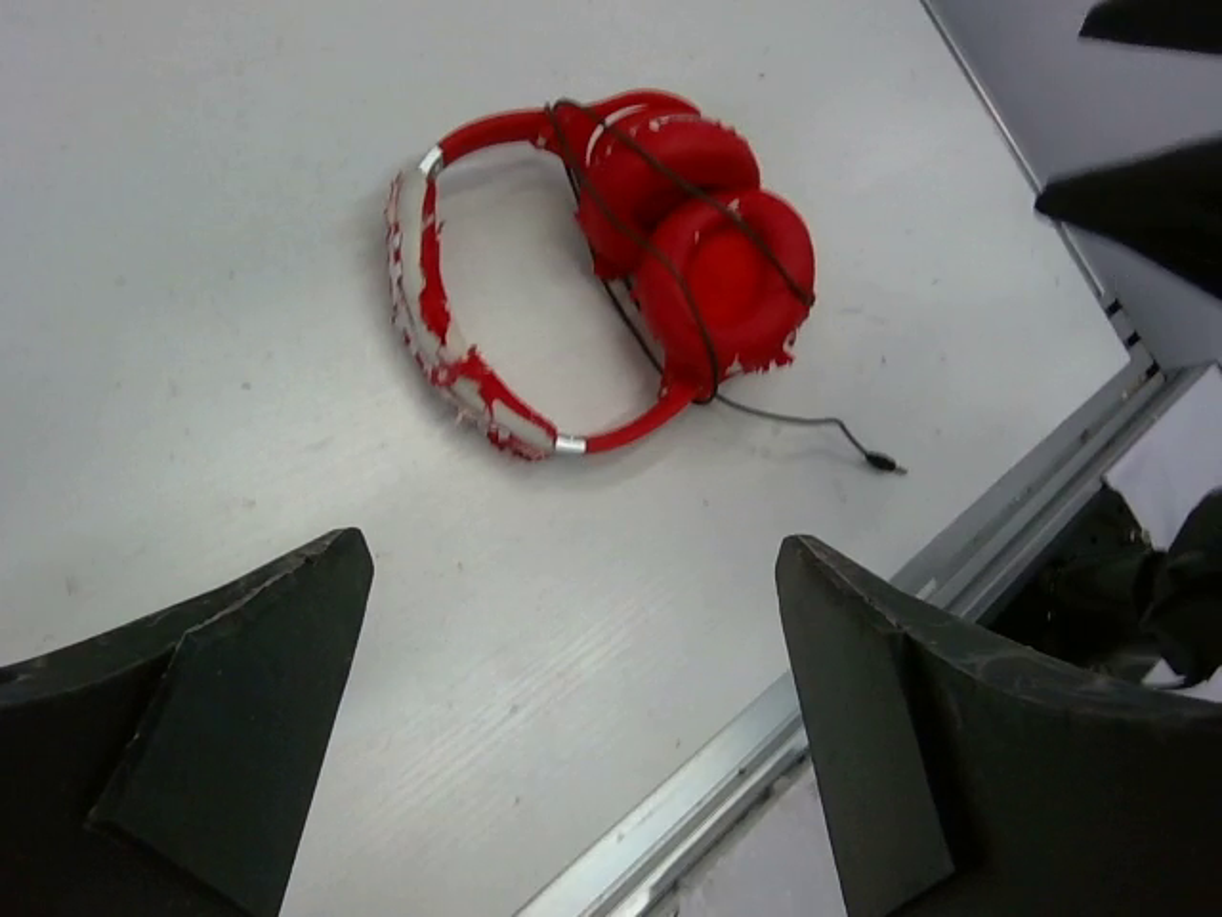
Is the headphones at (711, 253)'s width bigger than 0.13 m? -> yes
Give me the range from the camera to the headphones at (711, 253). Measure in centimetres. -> That's 35.6 cm.
